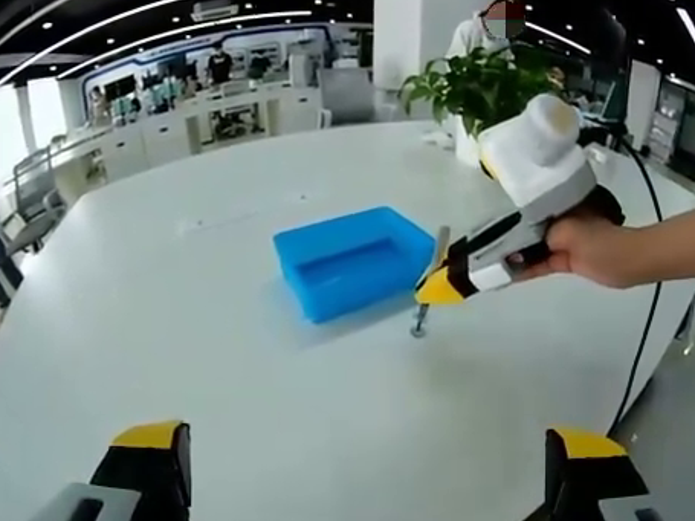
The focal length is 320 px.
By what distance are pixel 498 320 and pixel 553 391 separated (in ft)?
0.357

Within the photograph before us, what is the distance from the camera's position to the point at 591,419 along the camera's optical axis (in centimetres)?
21.6

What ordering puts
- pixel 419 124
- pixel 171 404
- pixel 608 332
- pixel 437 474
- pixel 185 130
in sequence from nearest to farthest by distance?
pixel 437 474
pixel 171 404
pixel 608 332
pixel 419 124
pixel 185 130

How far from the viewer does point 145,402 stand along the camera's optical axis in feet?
0.859

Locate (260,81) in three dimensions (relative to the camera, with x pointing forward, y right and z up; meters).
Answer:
(3.179, -1.015, 2.023)

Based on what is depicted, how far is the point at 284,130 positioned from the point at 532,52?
2.114 metres

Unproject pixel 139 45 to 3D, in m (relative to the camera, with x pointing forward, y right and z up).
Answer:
(3.260, -3.152, 3.203)

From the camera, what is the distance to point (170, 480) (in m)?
0.066

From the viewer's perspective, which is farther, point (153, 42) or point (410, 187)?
point (153, 42)

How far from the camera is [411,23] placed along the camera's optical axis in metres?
2.180

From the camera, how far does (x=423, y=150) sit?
2.826 feet

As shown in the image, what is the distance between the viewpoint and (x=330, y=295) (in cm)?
33.4

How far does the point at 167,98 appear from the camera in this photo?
11.545 ft

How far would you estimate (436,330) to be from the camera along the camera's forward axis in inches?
13.07

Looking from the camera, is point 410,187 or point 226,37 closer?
point 410,187

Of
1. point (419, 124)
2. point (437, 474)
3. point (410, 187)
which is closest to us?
point (437, 474)

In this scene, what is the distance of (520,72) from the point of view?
563mm

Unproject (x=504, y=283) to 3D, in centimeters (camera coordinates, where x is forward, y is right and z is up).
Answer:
(23.1, 12.2, -1.7)

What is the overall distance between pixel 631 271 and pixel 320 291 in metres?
0.285

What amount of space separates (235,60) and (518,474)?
513.8 cm

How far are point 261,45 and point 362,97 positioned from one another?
117.94 inches

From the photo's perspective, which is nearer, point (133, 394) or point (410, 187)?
point (133, 394)

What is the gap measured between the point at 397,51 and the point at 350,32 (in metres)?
2.492
